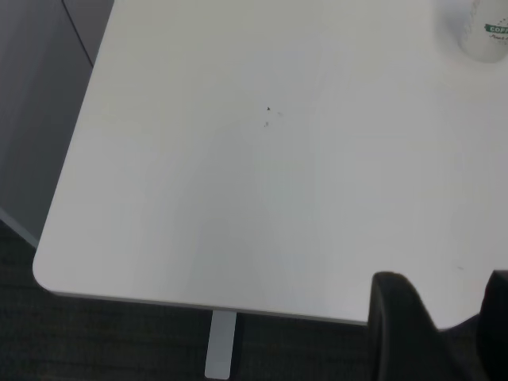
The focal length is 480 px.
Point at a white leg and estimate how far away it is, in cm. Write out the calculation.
Pixel: (217, 367)
Endpoints: (208, 343), (232, 346)
Size in the image = √((232 - 208)² + (346 - 343)²) = 24 px
Physical size ≈ 6.2 cm
Depth = focal length · physical size / size in the image = 480 · 6.2 / 24 = 124.0 cm
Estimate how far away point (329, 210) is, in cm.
51.0
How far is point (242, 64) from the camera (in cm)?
59.5
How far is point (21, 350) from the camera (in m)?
1.318
